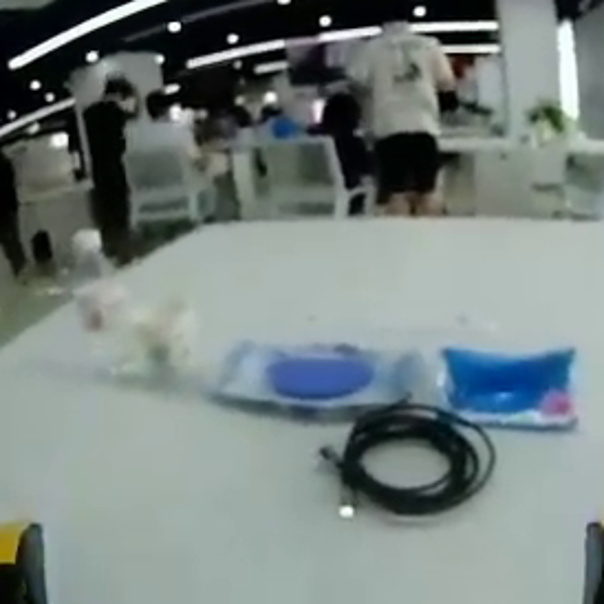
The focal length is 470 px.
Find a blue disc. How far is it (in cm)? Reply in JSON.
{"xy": [294, 378], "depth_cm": 47.6}
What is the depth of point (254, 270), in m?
0.85
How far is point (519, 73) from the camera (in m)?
4.49
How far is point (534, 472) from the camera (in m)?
0.32
